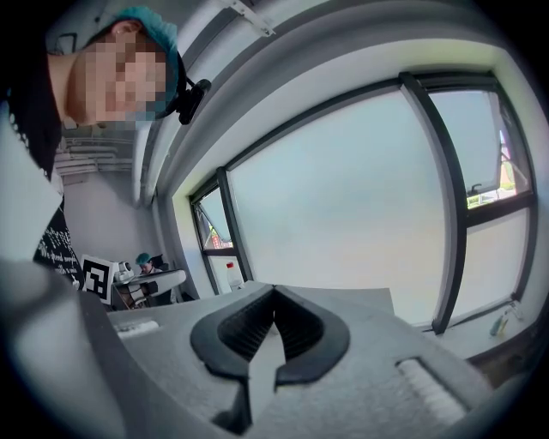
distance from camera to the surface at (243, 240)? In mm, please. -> roughly 1286 millimetres
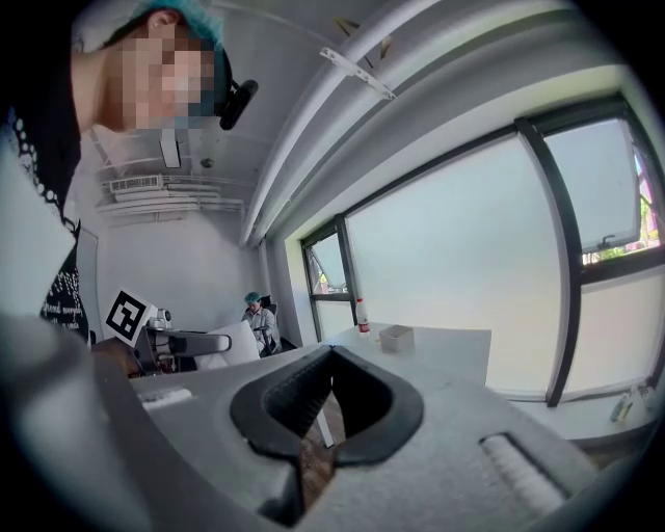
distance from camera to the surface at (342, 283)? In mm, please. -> roughly 2051 millimetres
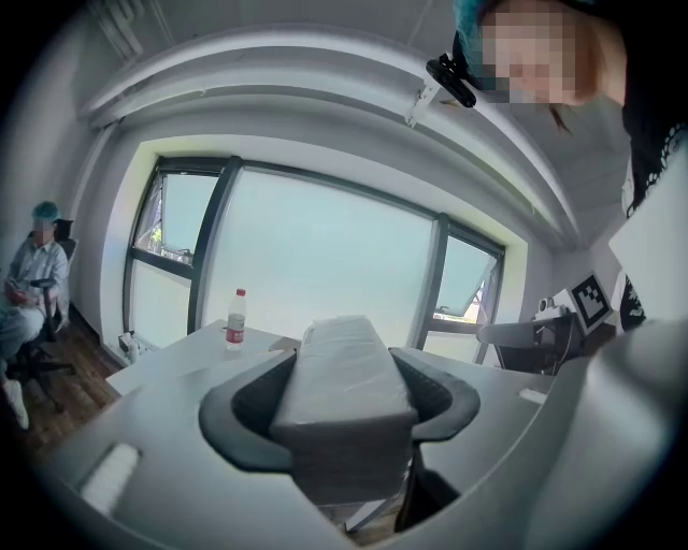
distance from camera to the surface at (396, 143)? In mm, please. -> roughly 825 millimetres
